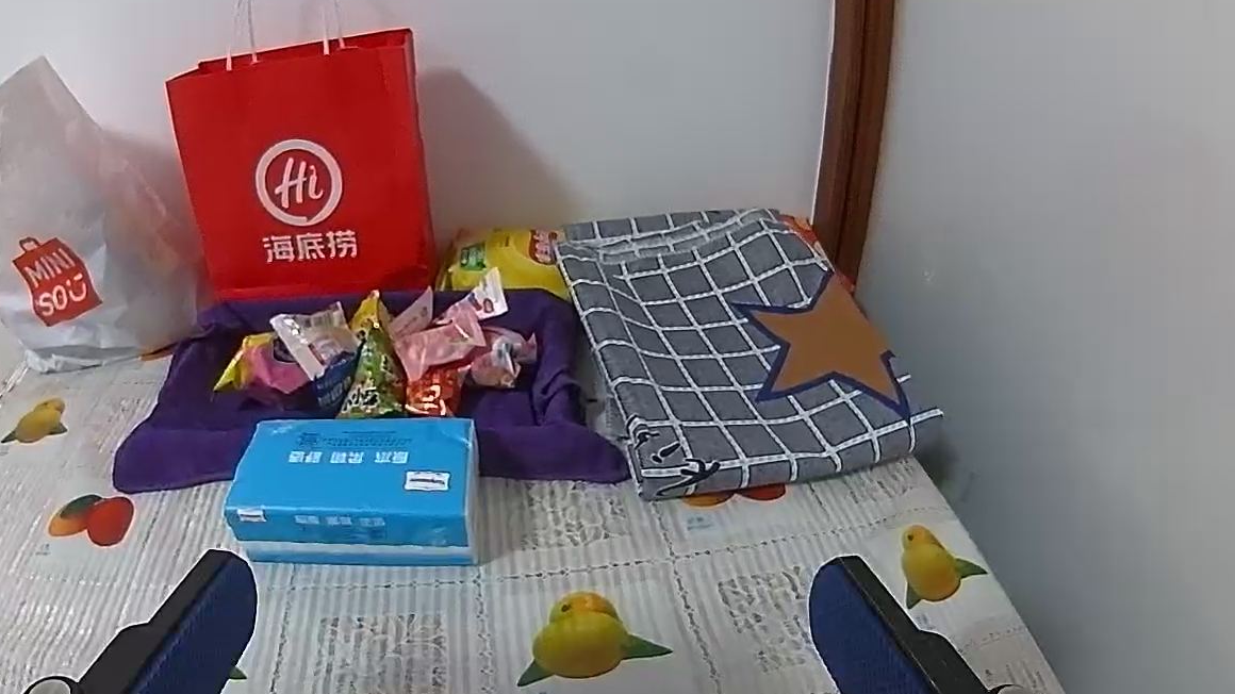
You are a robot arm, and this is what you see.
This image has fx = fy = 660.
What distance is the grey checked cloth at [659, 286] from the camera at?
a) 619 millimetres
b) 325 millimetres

a

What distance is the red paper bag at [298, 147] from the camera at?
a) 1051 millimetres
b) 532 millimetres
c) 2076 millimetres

b

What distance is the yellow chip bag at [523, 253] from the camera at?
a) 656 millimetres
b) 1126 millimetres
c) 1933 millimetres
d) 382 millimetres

a

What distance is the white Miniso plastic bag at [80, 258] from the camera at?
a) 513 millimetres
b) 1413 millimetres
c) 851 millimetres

a

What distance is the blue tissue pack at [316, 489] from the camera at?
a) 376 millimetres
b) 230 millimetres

a

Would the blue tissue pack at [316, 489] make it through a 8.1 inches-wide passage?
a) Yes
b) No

a

